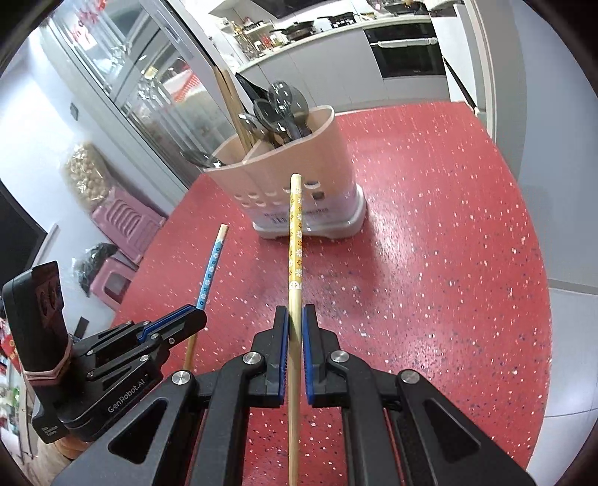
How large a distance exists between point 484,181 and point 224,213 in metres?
0.445

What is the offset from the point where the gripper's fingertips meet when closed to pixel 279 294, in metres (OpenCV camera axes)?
(-0.017, 0.008, 0.133)

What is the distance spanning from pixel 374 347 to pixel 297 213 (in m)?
0.134

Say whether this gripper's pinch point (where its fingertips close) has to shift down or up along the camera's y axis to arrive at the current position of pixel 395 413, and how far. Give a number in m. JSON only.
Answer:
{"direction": "down", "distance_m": 0.017}

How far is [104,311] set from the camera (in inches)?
45.51

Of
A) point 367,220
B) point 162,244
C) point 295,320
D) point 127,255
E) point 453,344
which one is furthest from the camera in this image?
point 127,255

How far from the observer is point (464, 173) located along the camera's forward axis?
23.2cm

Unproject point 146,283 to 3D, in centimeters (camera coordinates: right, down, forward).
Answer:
(-32.8, 6.3, 43.9)

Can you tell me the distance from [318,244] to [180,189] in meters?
1.150

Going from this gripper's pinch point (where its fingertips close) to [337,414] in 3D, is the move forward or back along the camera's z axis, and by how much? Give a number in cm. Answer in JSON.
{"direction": "forward", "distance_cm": 3.1}

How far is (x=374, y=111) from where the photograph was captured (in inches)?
16.96

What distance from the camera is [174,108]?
66.1cm

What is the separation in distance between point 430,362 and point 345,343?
81mm

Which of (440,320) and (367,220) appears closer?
(440,320)

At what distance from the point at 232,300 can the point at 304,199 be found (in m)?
0.158

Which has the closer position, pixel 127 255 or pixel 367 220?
pixel 367 220

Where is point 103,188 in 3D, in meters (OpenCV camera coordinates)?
(-1.205, -0.424, 1.044)

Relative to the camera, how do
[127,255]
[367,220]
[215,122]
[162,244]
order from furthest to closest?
[127,255]
[215,122]
[162,244]
[367,220]

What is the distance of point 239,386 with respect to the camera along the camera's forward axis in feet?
0.210

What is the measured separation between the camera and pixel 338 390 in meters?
0.067

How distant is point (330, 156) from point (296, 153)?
3.0cm

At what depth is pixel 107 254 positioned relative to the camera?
1.156m

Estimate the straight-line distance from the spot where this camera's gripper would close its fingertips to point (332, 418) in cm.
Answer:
11.3

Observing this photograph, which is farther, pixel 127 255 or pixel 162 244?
pixel 127 255

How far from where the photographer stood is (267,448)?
161 millimetres

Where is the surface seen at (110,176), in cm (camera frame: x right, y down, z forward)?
(-120.0, -51.8, 109.1)

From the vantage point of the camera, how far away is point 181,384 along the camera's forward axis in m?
0.061
